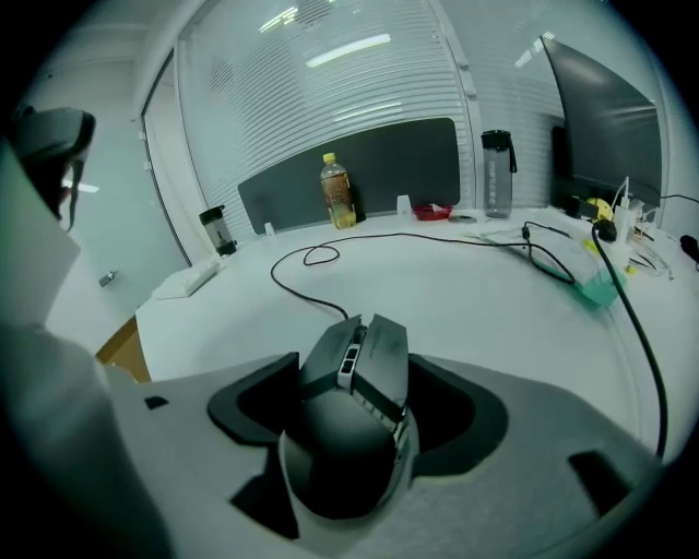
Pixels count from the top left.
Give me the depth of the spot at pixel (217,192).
About 66.7 cm from the camera.
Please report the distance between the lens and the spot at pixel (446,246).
I'd say 25.2 cm.
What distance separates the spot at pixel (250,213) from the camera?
It's about 63.7 cm away.
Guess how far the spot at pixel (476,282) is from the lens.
Depth: 16.4 cm.
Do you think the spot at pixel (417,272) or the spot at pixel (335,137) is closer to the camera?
The spot at pixel (417,272) is nearer.
